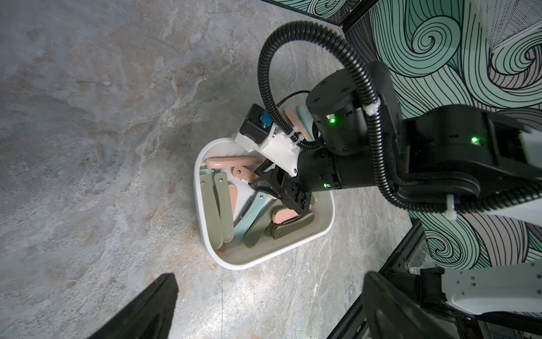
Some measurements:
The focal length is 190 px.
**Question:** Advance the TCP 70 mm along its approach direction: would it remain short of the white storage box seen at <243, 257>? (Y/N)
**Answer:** Y

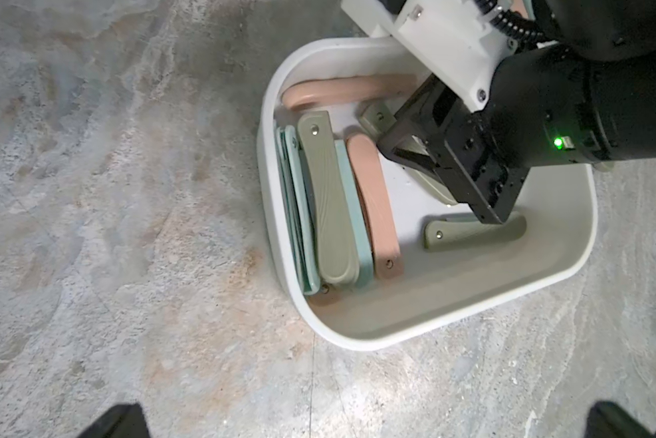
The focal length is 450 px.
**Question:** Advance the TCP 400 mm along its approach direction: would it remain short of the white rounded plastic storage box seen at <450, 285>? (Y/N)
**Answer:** N

